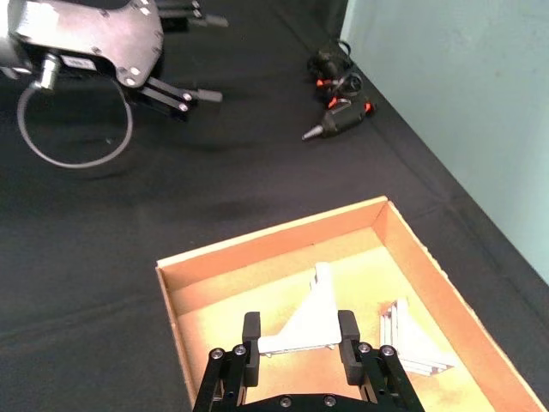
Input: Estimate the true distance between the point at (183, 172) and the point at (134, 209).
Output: 0.062m
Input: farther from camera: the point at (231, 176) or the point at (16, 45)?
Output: the point at (231, 176)
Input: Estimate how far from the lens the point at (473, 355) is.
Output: 0.251m
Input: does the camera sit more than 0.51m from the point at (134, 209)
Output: no
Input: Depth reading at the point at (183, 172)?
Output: 0.338m
